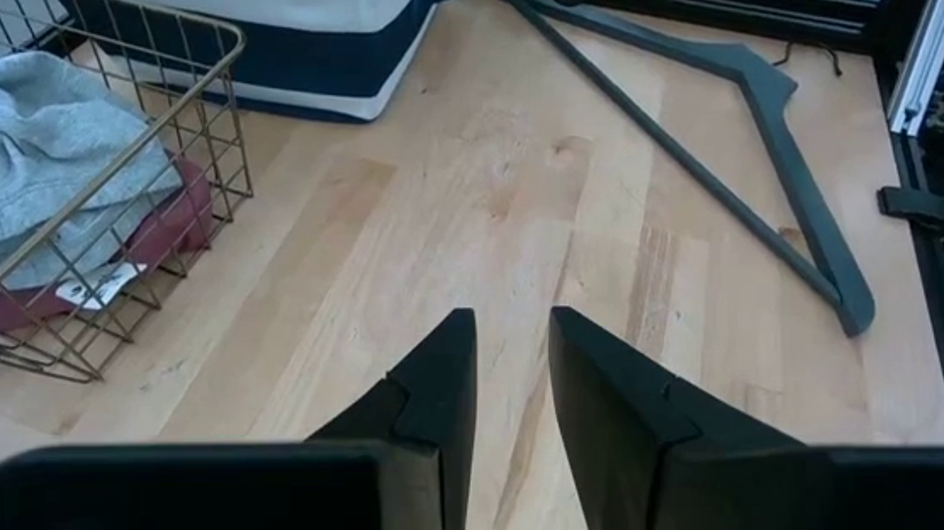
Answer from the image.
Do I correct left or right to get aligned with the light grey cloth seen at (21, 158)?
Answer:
left
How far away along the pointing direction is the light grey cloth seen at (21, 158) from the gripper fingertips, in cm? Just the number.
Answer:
19
